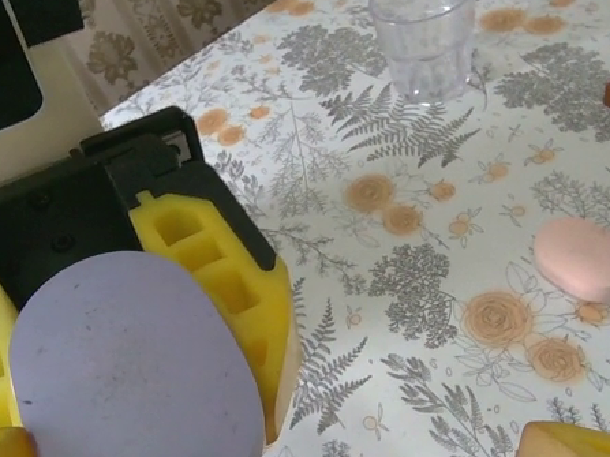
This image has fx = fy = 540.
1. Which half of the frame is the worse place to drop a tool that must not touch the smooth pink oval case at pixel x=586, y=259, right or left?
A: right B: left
A: right
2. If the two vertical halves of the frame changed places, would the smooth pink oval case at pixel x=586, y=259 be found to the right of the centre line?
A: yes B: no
B: no
